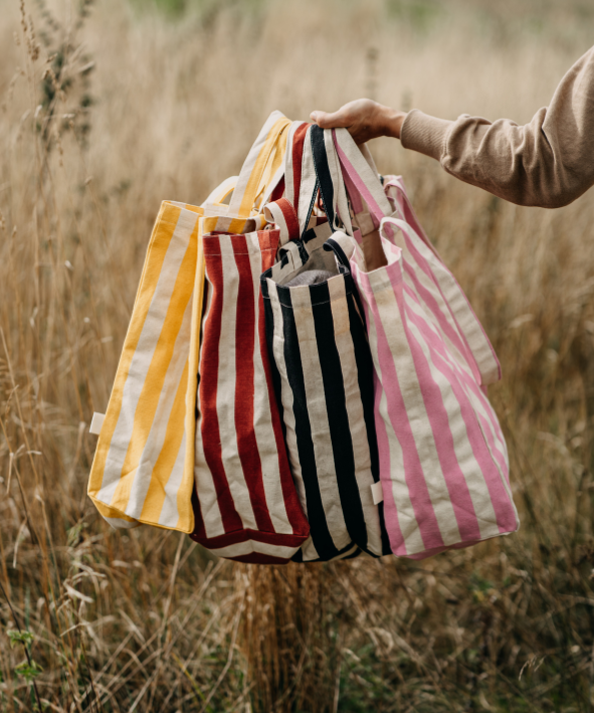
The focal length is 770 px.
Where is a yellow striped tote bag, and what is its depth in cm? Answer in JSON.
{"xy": [167, 362], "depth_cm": 108.3}
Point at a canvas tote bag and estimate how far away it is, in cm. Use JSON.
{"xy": [242, 380], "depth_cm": 103.2}
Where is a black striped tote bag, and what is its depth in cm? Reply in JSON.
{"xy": [325, 376], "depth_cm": 100.7}
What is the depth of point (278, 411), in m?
1.05
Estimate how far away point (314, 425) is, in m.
1.01
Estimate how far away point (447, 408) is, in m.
1.00
